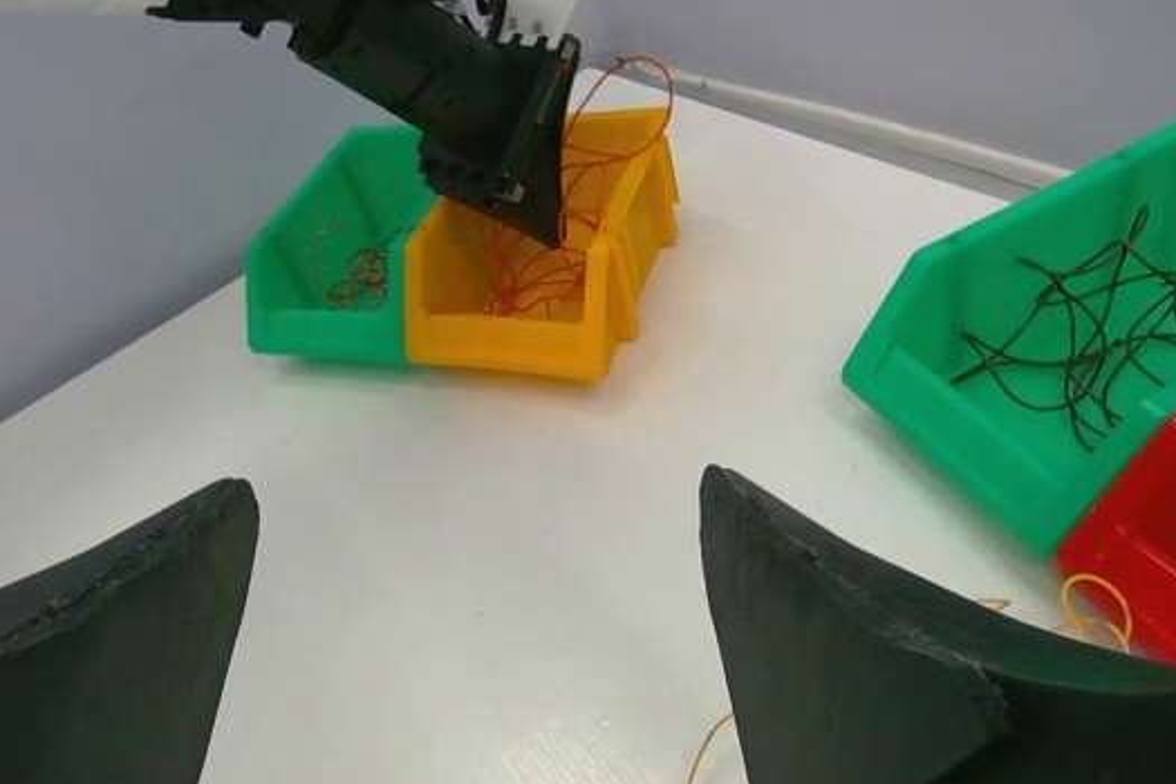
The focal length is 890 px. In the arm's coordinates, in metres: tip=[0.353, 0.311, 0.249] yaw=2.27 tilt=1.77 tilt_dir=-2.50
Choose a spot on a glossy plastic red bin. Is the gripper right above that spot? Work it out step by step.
Glossy plastic red bin: at (1145, 532)
Where the gripper would land: below the picture
Gap right in the picture ~ 0.184 m
Gap up in the picture ~ 0.098 m
Picture right, in the arm's axes = (cos(yaw), sin(yaw)) = (cos(2.27), sin(2.27)) = (-0.644, 0.765)
Picture up, in the arm's axes = (-sin(yaw), cos(yaw)) = (-0.765, -0.644)
Move = gap right * picture right + gap up * picture up = 0.184 * (-0.644, 0.765) + 0.098 * (-0.765, -0.644) = (-0.193, 0.078) m
New position = tip + move = (0.353, 0.311) + (-0.193, 0.078) = (0.160, 0.389) m
Length of the move = sqrt((-0.193)**2 + 0.078**2) = 0.208 m
Lined up (within 0.02 m)? 0.208 >= 0.02, so no
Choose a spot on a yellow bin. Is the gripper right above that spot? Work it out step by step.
Yellow bin: at (473, 290)
Where the gripper would land: below the picture
Gap right in the picture ~ -0.064 m
Gap up in the picture ~ 0.361 m
Picture right, in the arm's axes = (cos(yaw), sin(yaw)) = (cos(2.27), sin(2.27)) = (-0.644, 0.765)
Picture up, in the arm's axes = (-sin(yaw), cos(yaw)) = (-0.765, -0.644)
Move = gap right * picture right + gap up * picture up = -0.064 * (-0.644, 0.765) + 0.361 * (-0.765, -0.644) = (-0.235, -0.281) m
New position = tip + move = (0.353, 0.311) + (-0.235, -0.281) = (0.118, 0.030) m
Length of the move = sqrt((-0.235)**2 + (-0.281)**2) = 0.366 m
Lined up (within 0.02 m)? 0.366 >= 0.02, so no
